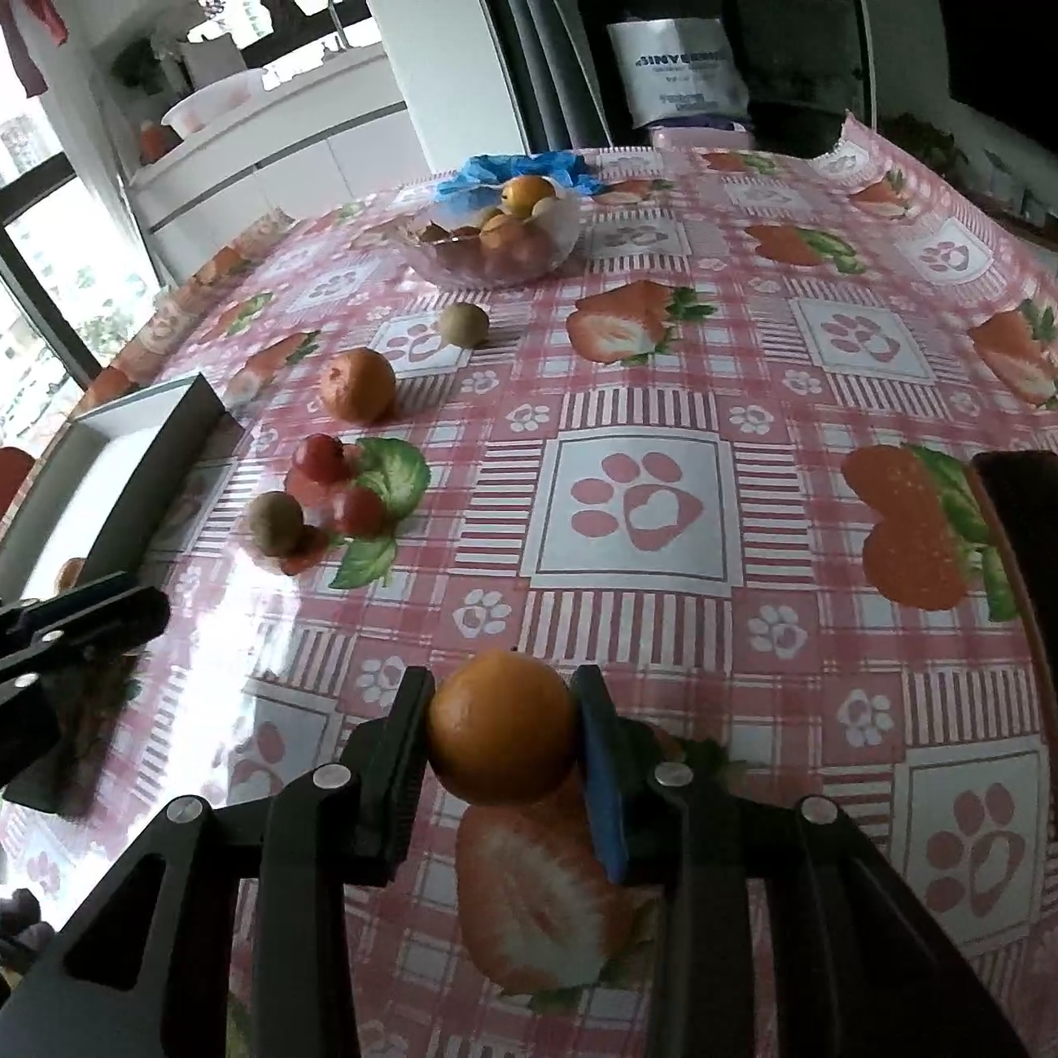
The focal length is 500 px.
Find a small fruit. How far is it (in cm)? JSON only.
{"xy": [356, 387], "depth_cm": 21.8}
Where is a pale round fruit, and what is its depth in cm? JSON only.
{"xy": [464, 325], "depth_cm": 24.0}
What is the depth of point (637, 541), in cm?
16.6
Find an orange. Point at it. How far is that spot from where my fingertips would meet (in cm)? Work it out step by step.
Where the fingertips would meet: at (503, 694), depth ≈ 12.9 cm
Orange: at (500, 721), depth ≈ 9.2 cm
Forward = object depth − fingertip depth = 9.2 − 12.9 = -3.7 cm
Right of the fingertips ≈ -0.1 cm
Down from the fingertips ≈ -0.5 cm
Total distance = √(forward² + right² + down²) = √((-3.7)² + (-0.1)² + (-0.5)²) = 3.7 cm
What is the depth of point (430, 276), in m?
0.287
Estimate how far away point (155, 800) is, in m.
0.155
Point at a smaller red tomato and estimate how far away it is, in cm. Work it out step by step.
Location: (356, 509)
Edge pixels: (359, 486), (359, 536)
Apparent size = 536 − 486 = 50 px
Physical size ≈ 2.0 cm
Distance = focal length × physical size ÷ apparent size = 500 × 2.0 ÷ 50 = 20.0 cm
